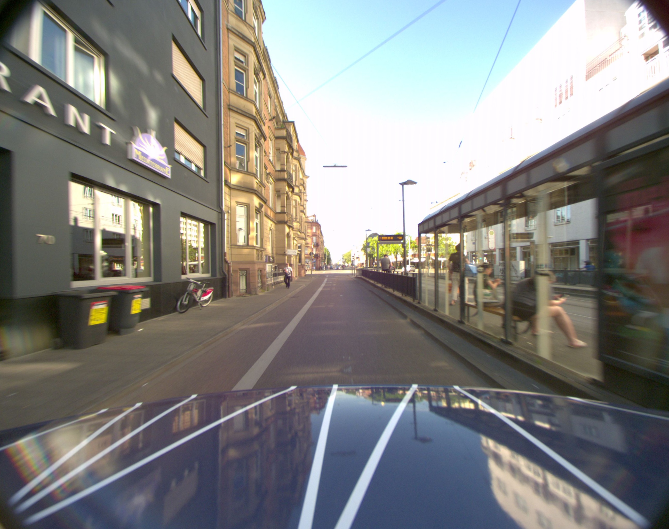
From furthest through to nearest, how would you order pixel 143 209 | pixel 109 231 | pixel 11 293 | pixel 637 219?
pixel 109 231 > pixel 143 209 > pixel 11 293 > pixel 637 219

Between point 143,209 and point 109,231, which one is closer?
point 143,209

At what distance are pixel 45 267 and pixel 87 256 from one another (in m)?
1.10

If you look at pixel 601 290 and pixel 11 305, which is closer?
pixel 601 290

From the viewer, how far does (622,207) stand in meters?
2.02

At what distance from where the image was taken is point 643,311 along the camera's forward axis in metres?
1.89

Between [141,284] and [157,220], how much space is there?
1.88m

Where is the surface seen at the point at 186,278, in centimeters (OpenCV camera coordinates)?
(-661, 48, 1039)

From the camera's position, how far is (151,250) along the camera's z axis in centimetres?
694

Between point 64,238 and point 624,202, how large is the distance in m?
8.18

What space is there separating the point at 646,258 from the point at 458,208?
3128 mm

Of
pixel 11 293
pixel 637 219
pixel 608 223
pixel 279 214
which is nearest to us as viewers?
pixel 637 219

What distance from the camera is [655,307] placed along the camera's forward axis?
182 cm

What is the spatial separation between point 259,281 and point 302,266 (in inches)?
797

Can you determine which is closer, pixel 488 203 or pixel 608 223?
pixel 608 223

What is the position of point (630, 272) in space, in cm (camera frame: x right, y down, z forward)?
(248, 5, 198)

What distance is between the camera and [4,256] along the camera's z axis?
12.2 ft

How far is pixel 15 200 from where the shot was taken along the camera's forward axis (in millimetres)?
3846

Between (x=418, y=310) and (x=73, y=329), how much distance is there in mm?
7513

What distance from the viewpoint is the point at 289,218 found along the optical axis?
72.3ft

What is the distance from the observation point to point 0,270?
3.71 m

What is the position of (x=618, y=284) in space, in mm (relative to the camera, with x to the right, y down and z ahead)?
(2468, 150, 2049)

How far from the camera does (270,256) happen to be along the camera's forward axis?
1931 centimetres
